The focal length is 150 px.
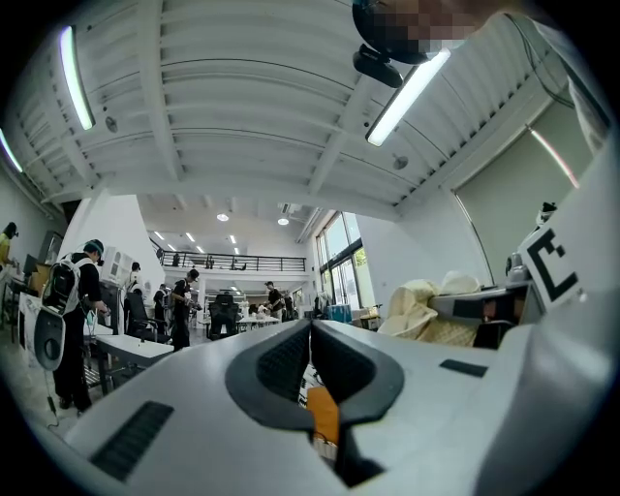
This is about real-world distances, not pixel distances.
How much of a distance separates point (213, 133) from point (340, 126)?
55.84 inches

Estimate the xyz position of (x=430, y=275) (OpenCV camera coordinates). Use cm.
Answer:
(221.7, 51.9, 220.7)

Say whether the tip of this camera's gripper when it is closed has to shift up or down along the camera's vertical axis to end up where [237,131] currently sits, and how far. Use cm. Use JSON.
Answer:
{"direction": "up", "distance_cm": 135.6}

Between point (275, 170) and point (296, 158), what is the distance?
36.2 cm

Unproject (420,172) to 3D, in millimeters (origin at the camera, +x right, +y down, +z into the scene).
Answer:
(1919, -1285, 2000)

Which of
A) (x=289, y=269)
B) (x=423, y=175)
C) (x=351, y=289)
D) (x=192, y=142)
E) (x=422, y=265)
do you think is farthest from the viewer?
(x=289, y=269)

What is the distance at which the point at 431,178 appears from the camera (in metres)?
2.040

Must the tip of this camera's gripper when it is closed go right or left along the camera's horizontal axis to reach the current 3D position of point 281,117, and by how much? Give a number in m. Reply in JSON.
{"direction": "left", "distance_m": 0.305}

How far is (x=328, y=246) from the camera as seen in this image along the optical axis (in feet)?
21.103

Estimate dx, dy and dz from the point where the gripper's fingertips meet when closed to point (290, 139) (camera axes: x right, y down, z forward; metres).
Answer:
(-0.235, -1.321, 1.381)

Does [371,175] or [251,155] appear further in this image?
[371,175]

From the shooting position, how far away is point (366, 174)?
6.729 ft

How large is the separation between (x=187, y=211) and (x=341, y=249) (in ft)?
24.362

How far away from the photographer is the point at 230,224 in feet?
20.581

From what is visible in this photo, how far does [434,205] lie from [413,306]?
9.835 ft

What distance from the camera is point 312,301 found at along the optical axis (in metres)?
6.318

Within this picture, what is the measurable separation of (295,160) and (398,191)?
1.940m

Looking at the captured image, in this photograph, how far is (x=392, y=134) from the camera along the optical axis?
1425mm

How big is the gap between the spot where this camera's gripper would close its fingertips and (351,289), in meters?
5.165

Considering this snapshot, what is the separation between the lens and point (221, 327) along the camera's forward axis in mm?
2105

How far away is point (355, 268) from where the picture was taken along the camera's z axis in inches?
185.56

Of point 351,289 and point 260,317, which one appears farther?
point 351,289

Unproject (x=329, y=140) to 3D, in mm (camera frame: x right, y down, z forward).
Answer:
(242, -1267, 1506)

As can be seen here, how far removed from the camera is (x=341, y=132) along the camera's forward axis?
1.261m

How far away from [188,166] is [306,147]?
164.3 cm

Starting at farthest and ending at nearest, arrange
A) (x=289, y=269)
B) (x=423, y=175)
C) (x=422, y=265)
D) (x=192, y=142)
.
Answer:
(x=289, y=269) → (x=422, y=265) → (x=423, y=175) → (x=192, y=142)

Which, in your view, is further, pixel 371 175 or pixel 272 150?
pixel 371 175
